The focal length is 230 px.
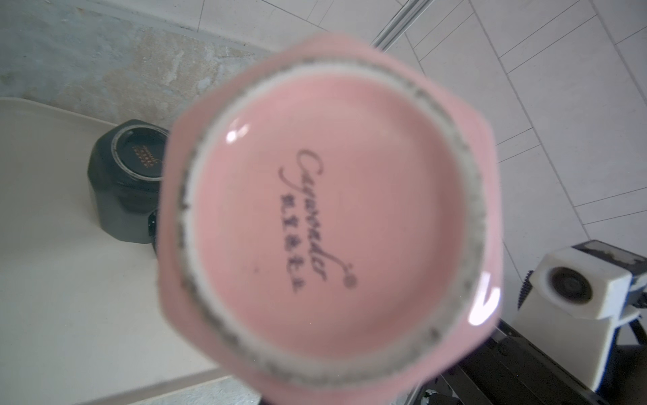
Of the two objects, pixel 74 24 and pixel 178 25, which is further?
pixel 178 25

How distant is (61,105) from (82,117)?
0.028m

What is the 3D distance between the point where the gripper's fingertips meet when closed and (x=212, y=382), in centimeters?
23.2

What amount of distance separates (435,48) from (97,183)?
0.722 m

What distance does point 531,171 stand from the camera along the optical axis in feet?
1.641

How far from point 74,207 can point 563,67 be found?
799 mm

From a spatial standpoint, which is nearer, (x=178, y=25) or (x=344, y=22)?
(x=178, y=25)

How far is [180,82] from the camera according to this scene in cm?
34.6

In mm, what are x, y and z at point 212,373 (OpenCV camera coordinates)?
(-113, 167, 255)

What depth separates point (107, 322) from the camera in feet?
0.713

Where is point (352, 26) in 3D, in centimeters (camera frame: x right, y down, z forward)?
(10.0, -44.4, 56.8)

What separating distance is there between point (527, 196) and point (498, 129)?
6.16 inches

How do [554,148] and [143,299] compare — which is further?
[554,148]

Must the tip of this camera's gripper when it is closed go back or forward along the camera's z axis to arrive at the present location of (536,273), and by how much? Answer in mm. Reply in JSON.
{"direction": "forward", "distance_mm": 57}

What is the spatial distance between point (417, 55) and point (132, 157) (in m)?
0.696

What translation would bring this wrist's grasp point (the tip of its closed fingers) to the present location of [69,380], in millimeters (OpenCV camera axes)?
(-208, 81, 98)

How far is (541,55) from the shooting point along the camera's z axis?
45.4cm

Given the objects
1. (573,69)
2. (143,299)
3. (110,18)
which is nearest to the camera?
(143,299)

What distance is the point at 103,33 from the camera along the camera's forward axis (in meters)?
0.301

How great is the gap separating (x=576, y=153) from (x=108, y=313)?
2.587ft

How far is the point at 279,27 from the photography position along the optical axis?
0.485 metres

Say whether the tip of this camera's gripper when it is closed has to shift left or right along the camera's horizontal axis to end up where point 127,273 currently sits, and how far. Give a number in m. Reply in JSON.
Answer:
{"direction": "left", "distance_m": 0.193}

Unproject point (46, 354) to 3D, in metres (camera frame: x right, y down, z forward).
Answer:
(-0.225, 0.109, 0.189)

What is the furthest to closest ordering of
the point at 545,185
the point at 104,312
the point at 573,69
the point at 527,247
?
the point at 527,247 → the point at 545,185 → the point at 573,69 → the point at 104,312

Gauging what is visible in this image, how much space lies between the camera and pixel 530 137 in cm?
48.9

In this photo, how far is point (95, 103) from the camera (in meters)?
0.270

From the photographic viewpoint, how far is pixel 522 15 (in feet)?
1.503
